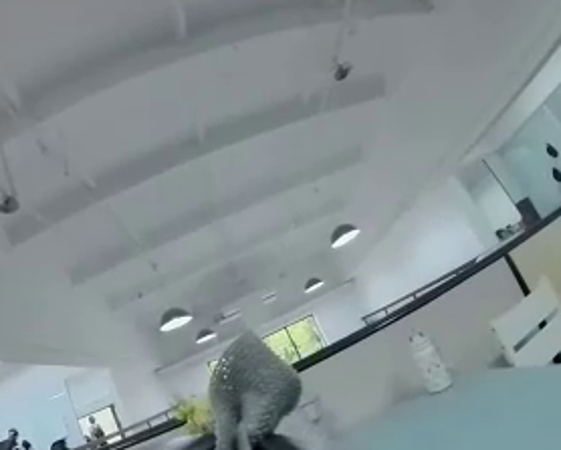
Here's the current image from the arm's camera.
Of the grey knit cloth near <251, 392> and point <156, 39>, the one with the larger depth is point <156, 39>.
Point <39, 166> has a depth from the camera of 257 cm.
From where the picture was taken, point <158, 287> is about 535 cm away.
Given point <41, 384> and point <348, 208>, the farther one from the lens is point <348, 208>.
